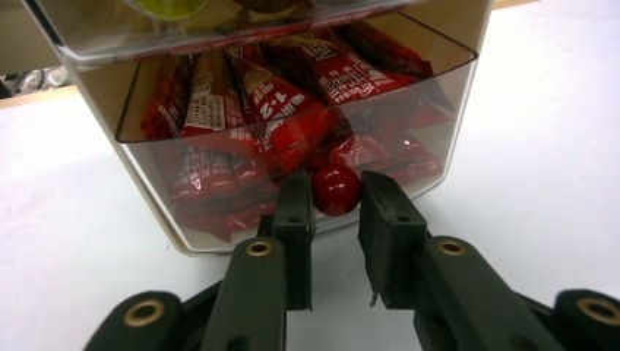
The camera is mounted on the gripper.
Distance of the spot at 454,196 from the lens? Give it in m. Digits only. 0.170
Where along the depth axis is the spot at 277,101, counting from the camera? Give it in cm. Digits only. 12.4
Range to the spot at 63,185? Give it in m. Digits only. 0.211
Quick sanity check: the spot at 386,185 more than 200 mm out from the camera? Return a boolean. false
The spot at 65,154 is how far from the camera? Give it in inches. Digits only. 9.4
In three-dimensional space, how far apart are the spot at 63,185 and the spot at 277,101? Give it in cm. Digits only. 17.9
